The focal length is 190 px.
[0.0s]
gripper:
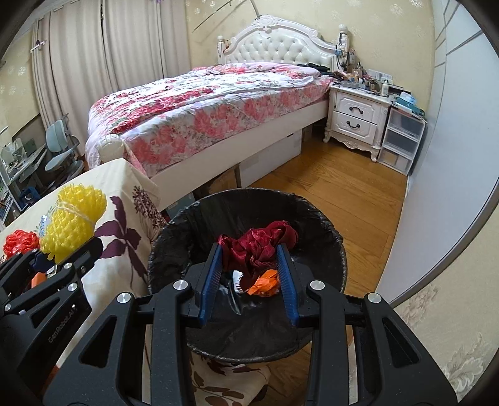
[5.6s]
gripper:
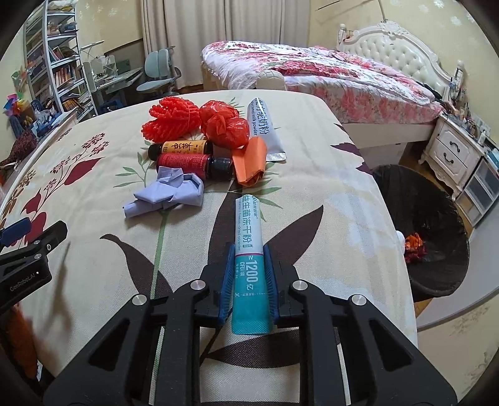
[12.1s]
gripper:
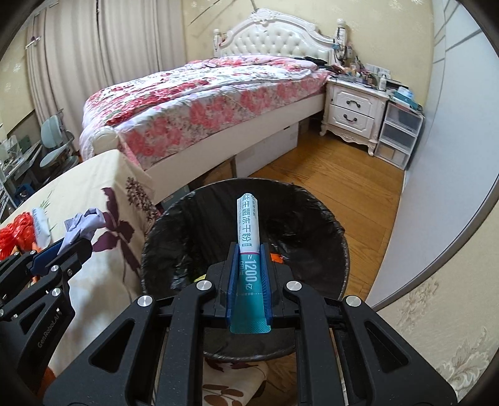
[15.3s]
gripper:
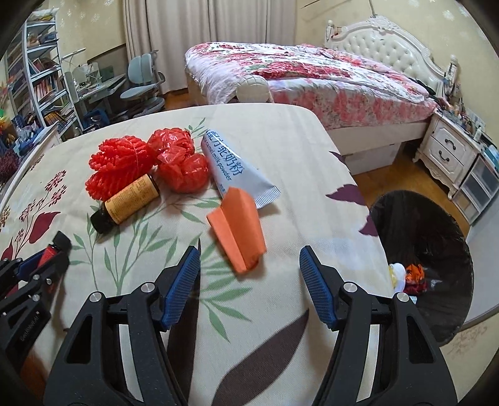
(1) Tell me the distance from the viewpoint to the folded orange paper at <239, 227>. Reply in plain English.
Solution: It's 13 cm away.
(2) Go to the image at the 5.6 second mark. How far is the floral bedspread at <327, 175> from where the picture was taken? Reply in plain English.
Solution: I'd estimate 18 cm.
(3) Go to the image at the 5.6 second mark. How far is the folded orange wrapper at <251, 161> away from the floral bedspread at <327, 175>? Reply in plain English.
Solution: Looks like 8 cm.
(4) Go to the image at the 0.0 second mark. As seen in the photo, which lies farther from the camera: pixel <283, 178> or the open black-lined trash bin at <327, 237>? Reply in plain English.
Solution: Farther: pixel <283, 178>
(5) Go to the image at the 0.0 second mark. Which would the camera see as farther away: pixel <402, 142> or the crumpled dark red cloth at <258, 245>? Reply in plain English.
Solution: Pixel <402, 142>.
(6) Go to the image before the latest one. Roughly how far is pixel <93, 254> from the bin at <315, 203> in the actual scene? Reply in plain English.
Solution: Looks like 30 cm.
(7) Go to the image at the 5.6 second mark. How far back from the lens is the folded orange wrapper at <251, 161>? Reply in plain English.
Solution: Depth: 17 cm.
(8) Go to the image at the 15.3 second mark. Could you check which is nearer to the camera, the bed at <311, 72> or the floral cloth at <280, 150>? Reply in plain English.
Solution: Should be the floral cloth.
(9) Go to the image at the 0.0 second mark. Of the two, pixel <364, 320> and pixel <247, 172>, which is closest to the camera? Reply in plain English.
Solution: Pretty sure it's pixel <364, 320>.
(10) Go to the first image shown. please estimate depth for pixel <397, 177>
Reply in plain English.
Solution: Roughly 124 cm from the viewpoint.
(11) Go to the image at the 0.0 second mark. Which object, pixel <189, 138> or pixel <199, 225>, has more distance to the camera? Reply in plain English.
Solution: Farther: pixel <189, 138>
